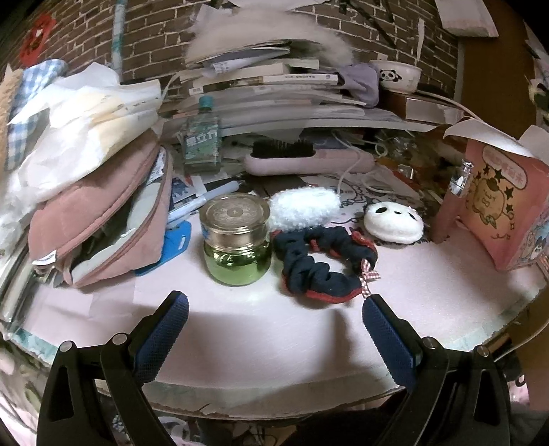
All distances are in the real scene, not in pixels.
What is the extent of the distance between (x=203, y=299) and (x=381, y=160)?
0.346 meters

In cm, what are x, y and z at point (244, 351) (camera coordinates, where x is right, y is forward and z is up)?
(-1.7, 10.7, -7.2)

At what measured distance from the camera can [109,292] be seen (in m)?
0.126

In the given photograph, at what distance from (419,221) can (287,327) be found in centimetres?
15.1

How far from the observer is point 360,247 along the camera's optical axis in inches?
5.98

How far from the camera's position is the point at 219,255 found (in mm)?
129

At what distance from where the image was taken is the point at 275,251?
15.8 centimetres

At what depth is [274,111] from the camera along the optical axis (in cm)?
29.1

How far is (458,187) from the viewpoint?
0.152m

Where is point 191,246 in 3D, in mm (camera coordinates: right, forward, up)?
(-69, 173, -19)

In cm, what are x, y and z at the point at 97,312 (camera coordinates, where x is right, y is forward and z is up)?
(-13.0, 11.0, -6.3)

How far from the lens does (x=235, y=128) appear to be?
0.967ft

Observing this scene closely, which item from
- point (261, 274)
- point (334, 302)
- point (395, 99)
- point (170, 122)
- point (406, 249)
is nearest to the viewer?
point (334, 302)

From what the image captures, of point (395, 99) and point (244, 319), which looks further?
point (395, 99)

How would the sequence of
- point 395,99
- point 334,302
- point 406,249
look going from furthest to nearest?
point 395,99
point 406,249
point 334,302

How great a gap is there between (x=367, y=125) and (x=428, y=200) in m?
0.147

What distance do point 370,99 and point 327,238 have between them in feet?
1.107

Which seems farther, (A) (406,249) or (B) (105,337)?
(A) (406,249)

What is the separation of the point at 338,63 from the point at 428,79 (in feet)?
1.580

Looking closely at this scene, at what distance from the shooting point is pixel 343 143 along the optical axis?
1.045ft

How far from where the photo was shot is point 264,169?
10.43 inches

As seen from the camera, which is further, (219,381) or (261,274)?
(261,274)

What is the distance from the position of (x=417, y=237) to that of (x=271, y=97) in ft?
0.908
